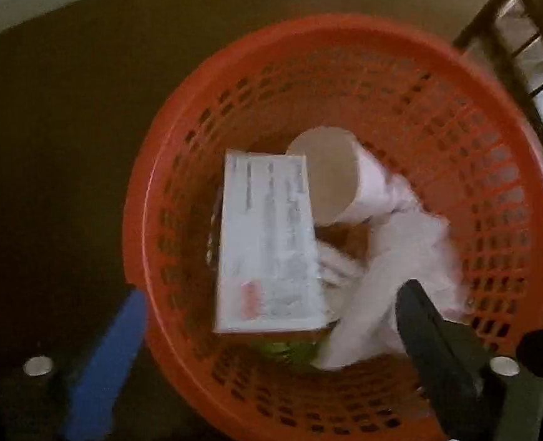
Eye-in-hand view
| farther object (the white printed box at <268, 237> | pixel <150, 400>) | pixel <150, 400> |
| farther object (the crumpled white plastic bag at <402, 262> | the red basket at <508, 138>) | the crumpled white plastic bag |
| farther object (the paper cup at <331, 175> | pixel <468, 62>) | the paper cup at <331, 175> |
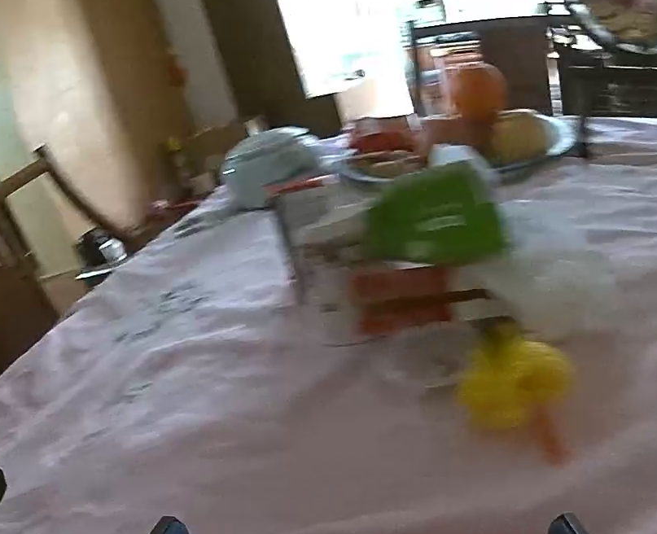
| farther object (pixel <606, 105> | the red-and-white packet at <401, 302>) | pixel <606, 105> |
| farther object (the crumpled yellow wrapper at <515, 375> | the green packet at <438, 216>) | the green packet |
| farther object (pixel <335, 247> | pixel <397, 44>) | pixel <397, 44> |
